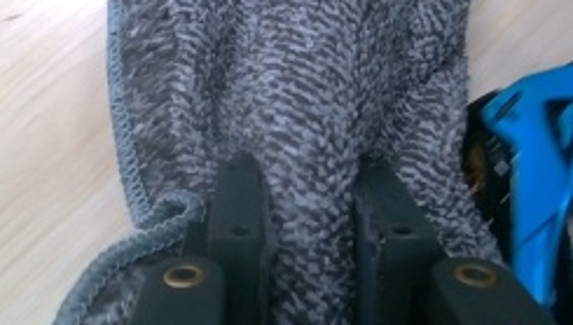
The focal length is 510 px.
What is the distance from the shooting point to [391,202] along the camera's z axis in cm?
7.9

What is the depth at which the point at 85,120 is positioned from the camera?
0.473 ft

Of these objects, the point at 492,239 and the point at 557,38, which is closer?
the point at 492,239

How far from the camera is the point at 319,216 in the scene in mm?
81

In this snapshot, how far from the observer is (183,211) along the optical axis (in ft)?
0.322

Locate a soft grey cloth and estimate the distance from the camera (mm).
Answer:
(307, 33), 88 mm

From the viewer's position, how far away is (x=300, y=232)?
80 mm

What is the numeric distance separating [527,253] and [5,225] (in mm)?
127

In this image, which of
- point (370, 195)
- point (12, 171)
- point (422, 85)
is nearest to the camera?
point (370, 195)

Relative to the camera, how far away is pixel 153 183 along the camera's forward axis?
10.2 centimetres

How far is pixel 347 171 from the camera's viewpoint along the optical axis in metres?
0.084

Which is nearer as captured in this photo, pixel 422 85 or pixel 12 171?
pixel 422 85

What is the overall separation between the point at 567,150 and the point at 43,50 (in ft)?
0.480

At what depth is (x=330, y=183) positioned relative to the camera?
8.2 centimetres

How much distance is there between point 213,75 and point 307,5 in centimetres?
2.3

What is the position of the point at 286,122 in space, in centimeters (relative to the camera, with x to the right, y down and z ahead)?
(0.0, -0.7, 8.4)

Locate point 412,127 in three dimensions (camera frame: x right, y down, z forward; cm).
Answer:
(2.4, -0.7, 9.8)

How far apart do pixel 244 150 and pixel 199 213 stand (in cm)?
1.7
